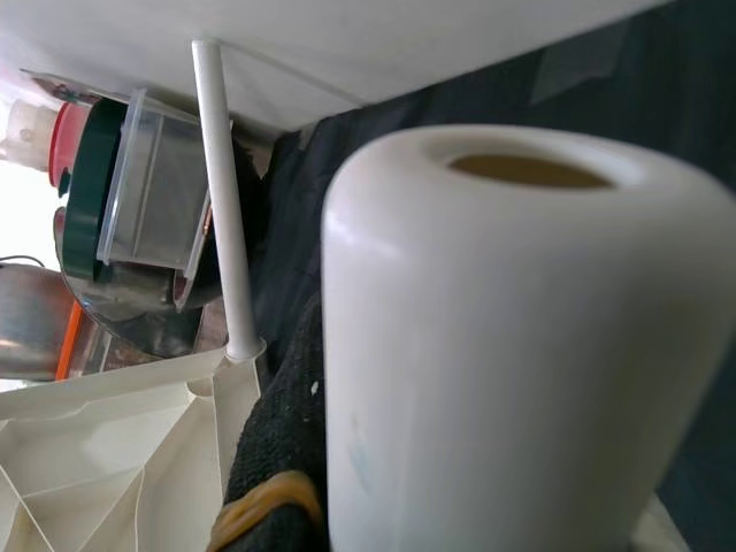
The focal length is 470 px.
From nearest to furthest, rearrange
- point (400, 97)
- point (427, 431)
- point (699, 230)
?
point (427, 431), point (699, 230), point (400, 97)

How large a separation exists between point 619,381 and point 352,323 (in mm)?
37

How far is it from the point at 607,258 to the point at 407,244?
0.094 ft

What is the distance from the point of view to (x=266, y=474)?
65 millimetres

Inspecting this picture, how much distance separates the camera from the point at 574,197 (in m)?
0.069

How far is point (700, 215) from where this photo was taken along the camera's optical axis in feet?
0.281

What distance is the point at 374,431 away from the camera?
0.198 ft

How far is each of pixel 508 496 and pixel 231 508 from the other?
0.037m

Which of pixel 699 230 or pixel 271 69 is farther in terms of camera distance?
pixel 271 69

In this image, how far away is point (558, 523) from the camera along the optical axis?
0.213ft

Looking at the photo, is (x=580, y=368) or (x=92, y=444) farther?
(x=92, y=444)

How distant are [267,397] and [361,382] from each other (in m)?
0.022

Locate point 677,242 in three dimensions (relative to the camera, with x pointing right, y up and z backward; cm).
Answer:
(4.8, 0.4, -7.2)

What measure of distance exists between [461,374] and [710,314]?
0.059m

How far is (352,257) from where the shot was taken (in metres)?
0.065

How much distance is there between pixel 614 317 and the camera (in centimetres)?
6.2

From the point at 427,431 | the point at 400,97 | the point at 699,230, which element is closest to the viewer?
the point at 427,431

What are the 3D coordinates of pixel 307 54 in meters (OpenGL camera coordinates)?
(-0.048, 0.178, -0.383)

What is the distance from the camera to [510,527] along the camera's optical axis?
0.062 metres

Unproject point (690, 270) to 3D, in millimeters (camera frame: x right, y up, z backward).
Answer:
(53, 0, -75)

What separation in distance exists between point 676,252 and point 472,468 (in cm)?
4.6

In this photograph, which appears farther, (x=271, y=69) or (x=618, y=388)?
(x=271, y=69)

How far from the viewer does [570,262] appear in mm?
62
